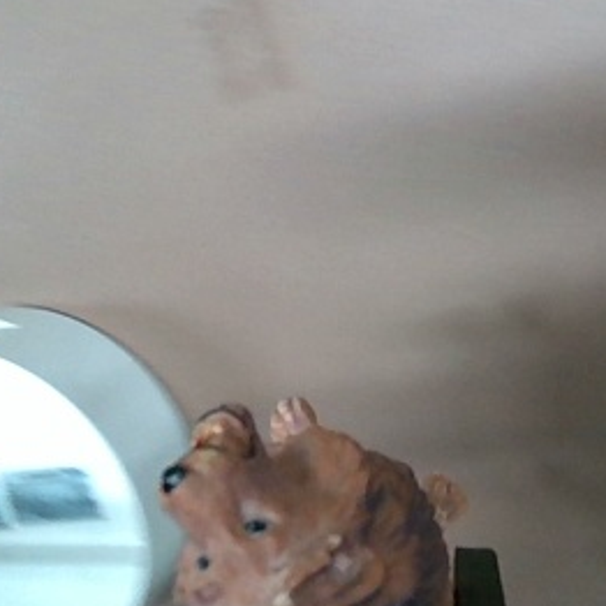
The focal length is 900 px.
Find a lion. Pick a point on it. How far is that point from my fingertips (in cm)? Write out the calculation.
Where the fingertips would meet: pixel (362, 601), depth ≈ 16.4 cm
Lion: pixel (311, 577), depth ≈ 11.0 cm
Ahead = object depth - fingertip depth = 11.0 - 16.4 = -5.4 cm
Right of the fingertips ≈ -0.3 cm
Down from the fingertips ≈ -2.4 cm
Straight-line distance = sqrt(ahead^2 + right^2 + down^2) = sqrt((-5.4)^2 + (-0.3)^2 + (-2.4)^2) = 5.9 cm
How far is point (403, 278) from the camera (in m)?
0.264
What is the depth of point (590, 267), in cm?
25.0
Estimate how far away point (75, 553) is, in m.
0.289
